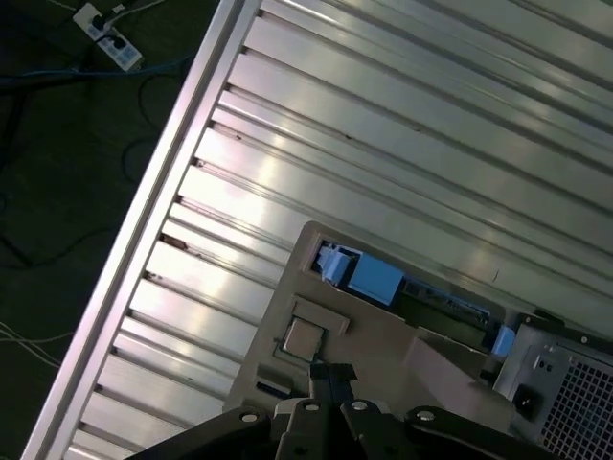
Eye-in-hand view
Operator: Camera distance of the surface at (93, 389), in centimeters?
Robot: 36.7 cm
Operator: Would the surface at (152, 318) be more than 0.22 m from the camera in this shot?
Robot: yes
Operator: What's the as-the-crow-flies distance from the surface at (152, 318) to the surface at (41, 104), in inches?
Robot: 45.6 in
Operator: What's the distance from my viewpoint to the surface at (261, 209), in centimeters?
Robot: 37.2 cm
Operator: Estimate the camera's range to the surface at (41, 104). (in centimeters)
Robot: 117.7 cm
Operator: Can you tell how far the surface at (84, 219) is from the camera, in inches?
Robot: 46.6 in
